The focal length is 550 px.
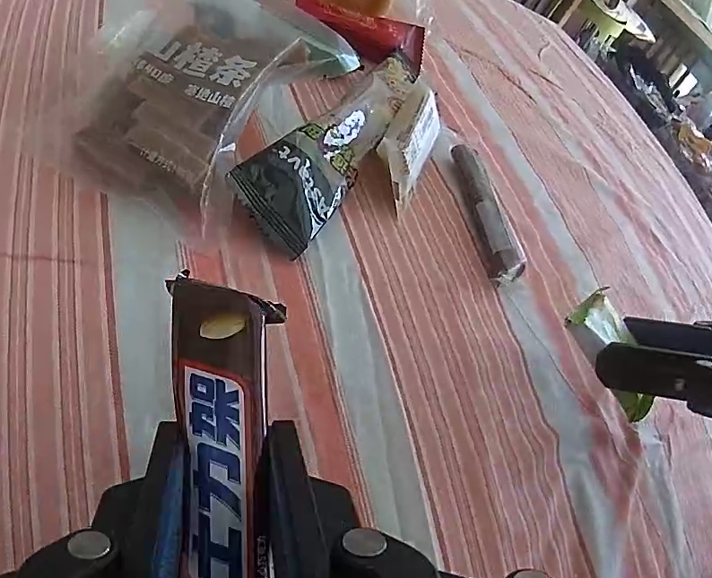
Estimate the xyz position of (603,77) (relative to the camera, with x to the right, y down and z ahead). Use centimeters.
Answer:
(38.8, -30.8, 73.1)

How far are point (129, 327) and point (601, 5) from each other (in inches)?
84.80

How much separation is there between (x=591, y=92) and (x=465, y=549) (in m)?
0.609

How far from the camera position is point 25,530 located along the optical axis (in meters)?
0.122

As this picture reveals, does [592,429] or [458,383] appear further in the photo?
[592,429]

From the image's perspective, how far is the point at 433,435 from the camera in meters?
0.212

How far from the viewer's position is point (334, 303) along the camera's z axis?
224 millimetres

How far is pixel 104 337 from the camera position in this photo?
16.7cm

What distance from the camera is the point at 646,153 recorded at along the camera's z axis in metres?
0.609

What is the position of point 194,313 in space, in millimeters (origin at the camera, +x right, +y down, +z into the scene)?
(-36, 5, 120)

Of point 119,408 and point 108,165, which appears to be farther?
point 108,165

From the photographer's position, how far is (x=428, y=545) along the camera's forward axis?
18.4cm

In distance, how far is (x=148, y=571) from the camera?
0.212 ft

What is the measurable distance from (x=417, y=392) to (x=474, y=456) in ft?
0.119

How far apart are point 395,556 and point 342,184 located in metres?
0.198

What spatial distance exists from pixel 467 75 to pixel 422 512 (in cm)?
36.6

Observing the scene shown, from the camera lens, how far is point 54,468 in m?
0.136

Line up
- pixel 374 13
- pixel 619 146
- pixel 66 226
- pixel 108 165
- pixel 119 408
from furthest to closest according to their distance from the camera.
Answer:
1. pixel 619 146
2. pixel 374 13
3. pixel 108 165
4. pixel 66 226
5. pixel 119 408

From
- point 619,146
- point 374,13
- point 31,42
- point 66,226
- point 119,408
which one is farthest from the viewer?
point 619,146

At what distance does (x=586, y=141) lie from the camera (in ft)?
1.631

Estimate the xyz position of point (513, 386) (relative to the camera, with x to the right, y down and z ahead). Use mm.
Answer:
(75, 45, 250)

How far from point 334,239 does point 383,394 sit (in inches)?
2.92
